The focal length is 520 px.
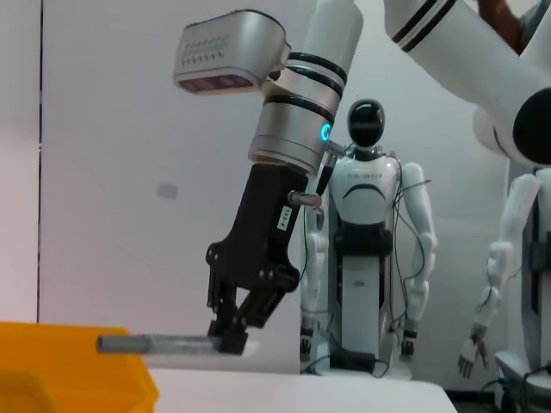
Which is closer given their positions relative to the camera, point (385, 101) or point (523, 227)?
point (523, 227)

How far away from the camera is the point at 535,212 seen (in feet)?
7.946

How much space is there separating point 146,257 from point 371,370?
1.807 meters

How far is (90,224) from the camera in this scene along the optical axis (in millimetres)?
795

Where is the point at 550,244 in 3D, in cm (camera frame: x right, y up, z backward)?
(126.2, -16.2, -238.3)

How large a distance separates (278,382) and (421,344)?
7.082 feet

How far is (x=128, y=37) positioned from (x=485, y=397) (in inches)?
101.99

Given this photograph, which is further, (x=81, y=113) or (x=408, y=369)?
(x=408, y=369)

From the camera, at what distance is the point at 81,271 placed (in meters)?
0.795

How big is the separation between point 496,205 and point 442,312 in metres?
0.602

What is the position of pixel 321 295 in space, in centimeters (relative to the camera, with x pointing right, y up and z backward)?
(24.0, -40.3, -243.4)

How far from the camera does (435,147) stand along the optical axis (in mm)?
2641

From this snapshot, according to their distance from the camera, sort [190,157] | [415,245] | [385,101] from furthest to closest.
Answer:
[385,101]
[415,245]
[190,157]

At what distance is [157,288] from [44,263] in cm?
17.8

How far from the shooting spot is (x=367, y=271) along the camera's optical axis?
7.996ft

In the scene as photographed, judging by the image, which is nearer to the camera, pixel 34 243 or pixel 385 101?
pixel 34 243

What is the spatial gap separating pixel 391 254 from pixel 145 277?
5.944 ft

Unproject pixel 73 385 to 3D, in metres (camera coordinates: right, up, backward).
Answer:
(-0.185, -0.167, -0.498)

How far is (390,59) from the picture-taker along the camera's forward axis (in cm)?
263.9

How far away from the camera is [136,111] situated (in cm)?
79.1

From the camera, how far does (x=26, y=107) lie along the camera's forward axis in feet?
2.527

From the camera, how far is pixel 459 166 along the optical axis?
264.2 centimetres

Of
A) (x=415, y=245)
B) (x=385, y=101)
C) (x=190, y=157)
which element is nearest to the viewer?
(x=190, y=157)
